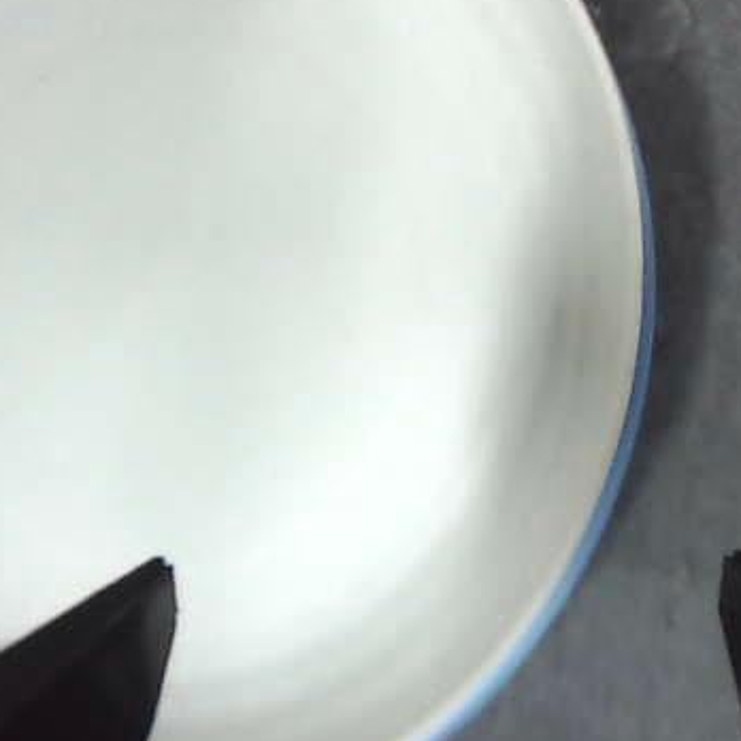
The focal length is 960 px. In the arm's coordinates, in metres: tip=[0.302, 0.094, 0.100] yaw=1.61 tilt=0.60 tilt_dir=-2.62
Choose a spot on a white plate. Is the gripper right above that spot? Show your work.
White plate: pixel (201, 222)
Going straight down, the gripper lands at: (529, 568)
Gap right in the image ≈ -0.078 m
Gap up in the image ≈ 0.072 m
Image right, in the arm's axes = (cos(yaw), sin(yaw)) = (cos(1.61), sin(1.61)) = (-0.039, 0.999)
Image up, in the arm's axes = (-sin(yaw), cos(yaw)) = (-0.999, -0.039)
Move = gap right × image right + gap up × image up = -0.078 × (-0.039, 0.999) + 0.072 × (-0.999, -0.039) = (-0.069, -0.081) m
Goal = tip + move = (0.302, 0.094) + (-0.069, -0.081) = (0.233, 0.013) m
Length of the move = √((-0.069)² + (-0.081)²) = 0.106 m
Lined up (within 0.02 m)? 0.106 ≥ 0.02, so no
